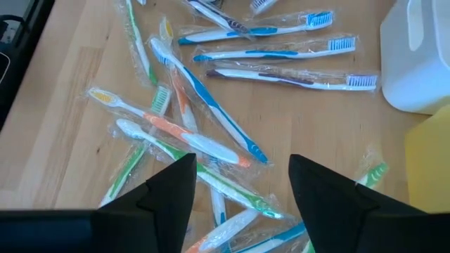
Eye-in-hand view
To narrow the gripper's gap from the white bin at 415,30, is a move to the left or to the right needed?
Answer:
Right.
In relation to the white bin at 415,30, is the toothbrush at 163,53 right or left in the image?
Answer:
Left.
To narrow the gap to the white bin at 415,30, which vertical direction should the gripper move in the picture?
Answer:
Up.
